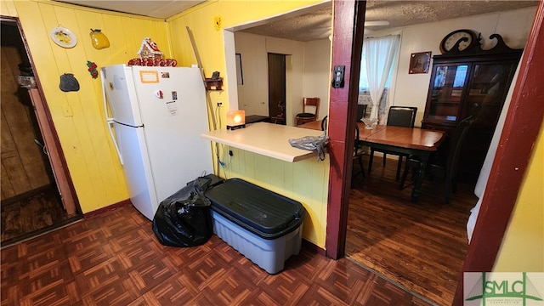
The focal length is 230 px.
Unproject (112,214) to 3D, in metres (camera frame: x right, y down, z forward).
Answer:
(-1.72, 0.67, 2.47)

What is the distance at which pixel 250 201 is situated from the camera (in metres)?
1.83

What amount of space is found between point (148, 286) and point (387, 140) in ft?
8.11

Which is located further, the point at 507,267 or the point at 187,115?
the point at 187,115

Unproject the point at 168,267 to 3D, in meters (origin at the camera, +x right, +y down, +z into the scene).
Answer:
(-0.79, 0.88, 1.75)

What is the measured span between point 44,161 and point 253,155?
283 cm

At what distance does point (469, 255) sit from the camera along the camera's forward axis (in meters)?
1.00

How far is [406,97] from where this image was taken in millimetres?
3645

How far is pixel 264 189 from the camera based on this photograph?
2027 mm

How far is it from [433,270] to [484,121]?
7.60 feet

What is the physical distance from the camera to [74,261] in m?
1.82

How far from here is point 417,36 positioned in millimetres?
3361

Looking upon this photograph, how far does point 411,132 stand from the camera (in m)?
2.75

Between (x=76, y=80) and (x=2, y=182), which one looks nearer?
(x=76, y=80)

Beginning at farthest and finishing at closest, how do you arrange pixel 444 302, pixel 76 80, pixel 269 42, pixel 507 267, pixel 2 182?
1. pixel 269 42
2. pixel 2 182
3. pixel 76 80
4. pixel 444 302
5. pixel 507 267

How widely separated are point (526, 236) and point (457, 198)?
2188 millimetres

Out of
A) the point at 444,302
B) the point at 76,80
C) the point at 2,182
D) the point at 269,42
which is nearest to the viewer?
the point at 444,302

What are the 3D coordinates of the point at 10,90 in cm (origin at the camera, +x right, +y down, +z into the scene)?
(-290, -69, 254)

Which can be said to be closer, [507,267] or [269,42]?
[507,267]

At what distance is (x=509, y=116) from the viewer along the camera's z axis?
822 mm

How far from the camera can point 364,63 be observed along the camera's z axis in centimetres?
399

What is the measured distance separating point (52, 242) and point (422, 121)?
14.8ft

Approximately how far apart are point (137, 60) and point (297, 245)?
209cm
